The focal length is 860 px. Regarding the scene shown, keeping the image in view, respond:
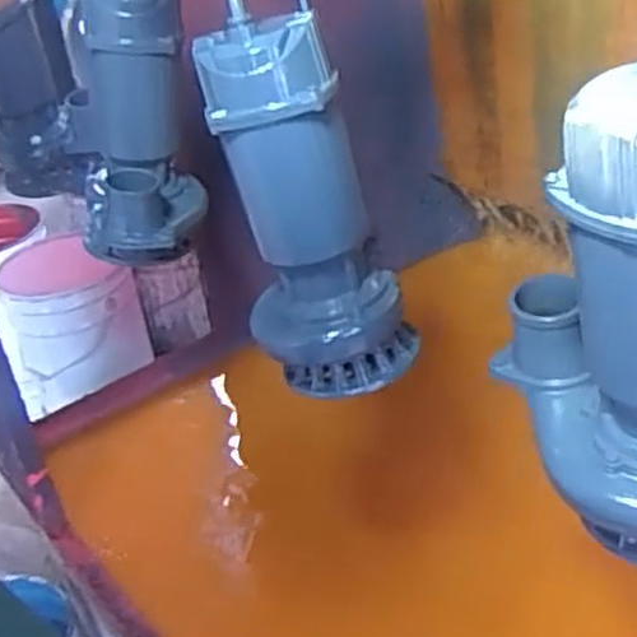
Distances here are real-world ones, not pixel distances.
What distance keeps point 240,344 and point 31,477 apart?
574 millimetres

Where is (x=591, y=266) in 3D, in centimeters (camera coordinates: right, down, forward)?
(19.0, -3.6, 59.1)

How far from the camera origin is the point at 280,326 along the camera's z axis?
923mm

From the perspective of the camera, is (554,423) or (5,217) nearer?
(554,423)

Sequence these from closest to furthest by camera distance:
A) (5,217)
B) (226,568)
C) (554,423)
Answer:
(554,423) < (226,568) < (5,217)

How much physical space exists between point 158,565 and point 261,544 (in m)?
0.192

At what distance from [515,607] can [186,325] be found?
1.095 meters

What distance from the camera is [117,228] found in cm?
112.1

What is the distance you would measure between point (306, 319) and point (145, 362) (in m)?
0.982

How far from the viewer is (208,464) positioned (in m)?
1.713

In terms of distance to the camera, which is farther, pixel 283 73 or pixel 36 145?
pixel 36 145

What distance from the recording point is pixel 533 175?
1.728 metres

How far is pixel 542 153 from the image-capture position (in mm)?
1685

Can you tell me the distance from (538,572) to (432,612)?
0.174m

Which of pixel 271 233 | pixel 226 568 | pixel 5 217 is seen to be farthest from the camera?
pixel 5 217

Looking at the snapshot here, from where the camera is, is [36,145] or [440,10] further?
[440,10]

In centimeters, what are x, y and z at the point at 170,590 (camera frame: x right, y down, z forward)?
(-26.4, 48.5, 154.4)

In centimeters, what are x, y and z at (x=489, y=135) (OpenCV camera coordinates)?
(35.7, -38.1, 177.4)

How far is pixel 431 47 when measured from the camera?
5.776 feet

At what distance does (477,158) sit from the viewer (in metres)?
1.841

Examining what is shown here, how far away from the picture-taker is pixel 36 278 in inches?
70.70

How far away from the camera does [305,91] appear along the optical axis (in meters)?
0.792

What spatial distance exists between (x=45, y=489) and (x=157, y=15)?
30.76 inches
